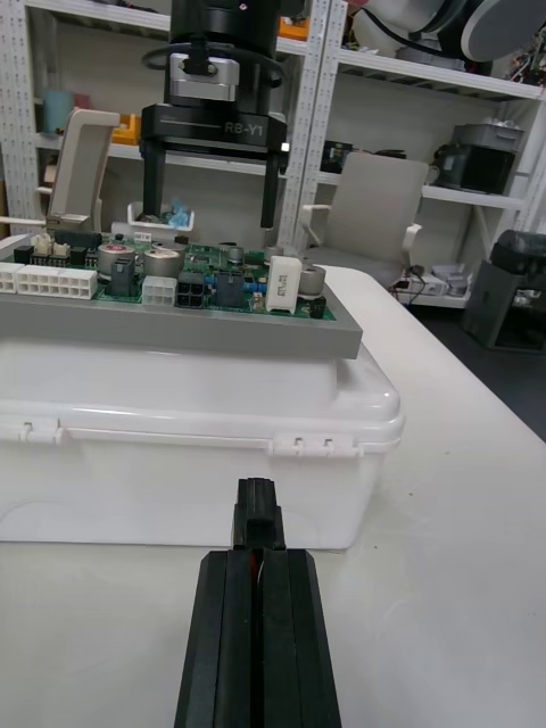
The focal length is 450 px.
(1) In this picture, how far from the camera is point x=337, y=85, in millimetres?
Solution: 2674 mm.
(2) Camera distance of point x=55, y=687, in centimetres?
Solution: 18.6 cm.
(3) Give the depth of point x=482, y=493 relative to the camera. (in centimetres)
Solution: 34.4 cm.
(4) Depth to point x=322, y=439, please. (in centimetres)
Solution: 22.8 cm.
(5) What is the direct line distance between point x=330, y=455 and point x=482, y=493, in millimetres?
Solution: 186 mm.
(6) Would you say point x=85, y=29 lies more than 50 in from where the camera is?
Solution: Yes.
